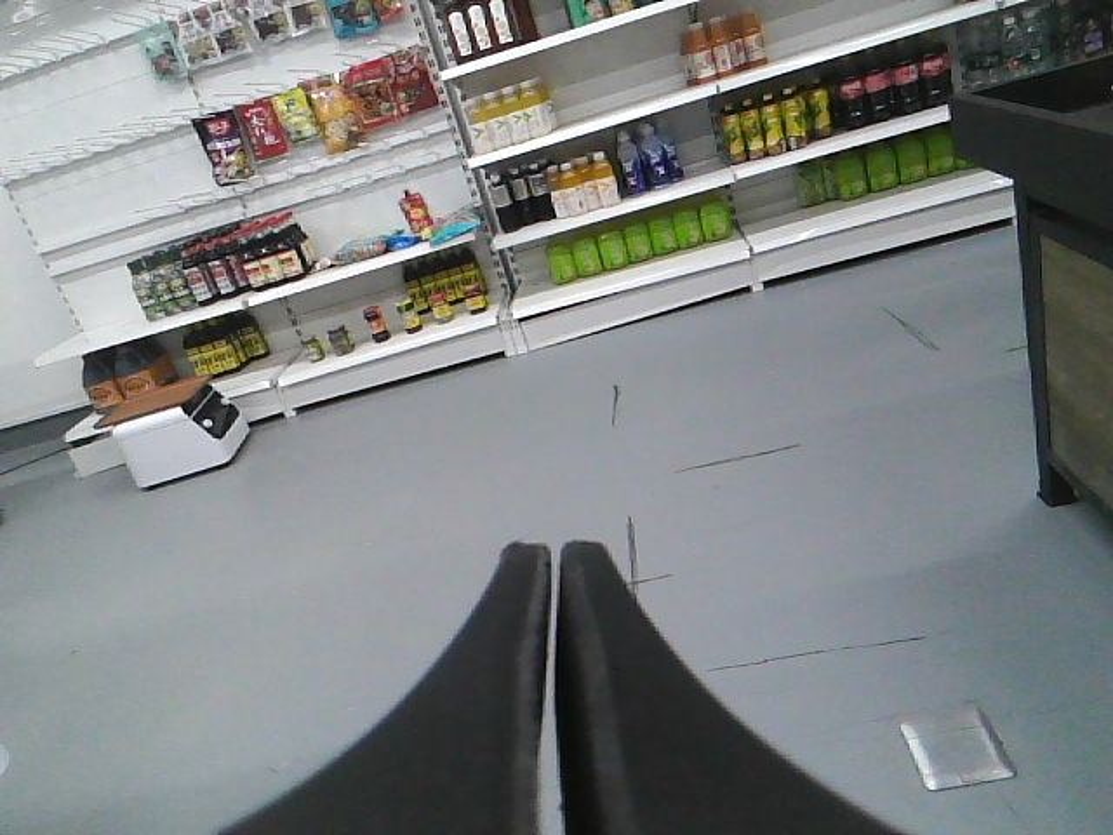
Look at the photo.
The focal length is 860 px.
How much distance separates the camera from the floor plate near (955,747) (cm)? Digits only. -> 118.0
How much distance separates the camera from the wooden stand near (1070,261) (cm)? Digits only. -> 127.9
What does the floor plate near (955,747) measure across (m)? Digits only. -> 0.118
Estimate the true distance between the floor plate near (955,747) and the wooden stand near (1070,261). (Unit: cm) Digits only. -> 71.8
